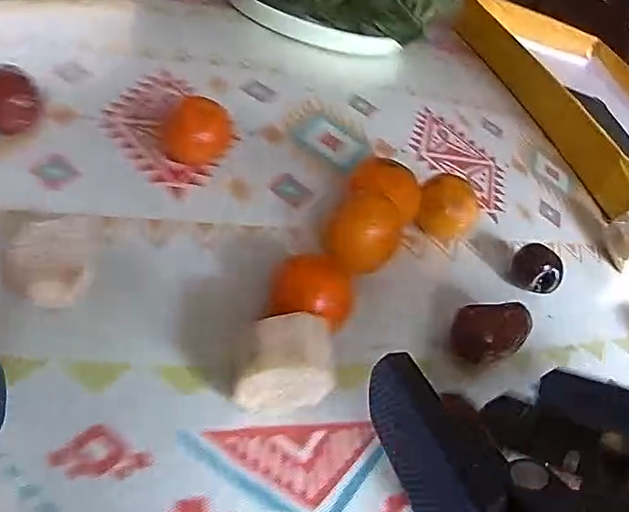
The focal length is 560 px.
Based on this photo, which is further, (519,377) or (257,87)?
(257,87)

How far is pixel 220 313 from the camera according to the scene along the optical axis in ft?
0.704

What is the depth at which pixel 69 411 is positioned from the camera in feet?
0.544

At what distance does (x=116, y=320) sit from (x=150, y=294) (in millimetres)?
18

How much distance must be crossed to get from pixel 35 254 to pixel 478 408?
184 millimetres

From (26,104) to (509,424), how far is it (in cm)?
23.7

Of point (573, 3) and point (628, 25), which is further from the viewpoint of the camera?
point (573, 3)

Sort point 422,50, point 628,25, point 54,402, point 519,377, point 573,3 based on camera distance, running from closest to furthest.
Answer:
point 54,402, point 519,377, point 422,50, point 628,25, point 573,3

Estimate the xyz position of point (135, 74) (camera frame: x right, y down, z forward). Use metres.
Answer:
(-0.104, -0.107, 0.306)

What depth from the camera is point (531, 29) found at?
0.576m

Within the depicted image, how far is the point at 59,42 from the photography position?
0.305 metres

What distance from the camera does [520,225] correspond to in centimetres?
32.9

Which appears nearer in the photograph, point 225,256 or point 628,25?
point 225,256

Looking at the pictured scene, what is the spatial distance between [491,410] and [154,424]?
113 mm

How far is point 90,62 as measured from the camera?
301mm

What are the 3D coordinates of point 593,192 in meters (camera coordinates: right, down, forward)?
(0.216, -0.042, 0.391)

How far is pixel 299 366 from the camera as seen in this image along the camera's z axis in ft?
0.572

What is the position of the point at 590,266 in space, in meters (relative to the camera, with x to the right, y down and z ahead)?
(0.178, 0.010, 0.329)

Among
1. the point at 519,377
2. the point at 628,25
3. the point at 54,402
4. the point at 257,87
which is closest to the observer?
the point at 54,402

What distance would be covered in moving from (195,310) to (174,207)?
0.057 meters

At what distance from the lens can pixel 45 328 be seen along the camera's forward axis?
0.596 feet

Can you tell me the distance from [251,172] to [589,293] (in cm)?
21.2

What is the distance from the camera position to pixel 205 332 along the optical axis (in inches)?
8.11
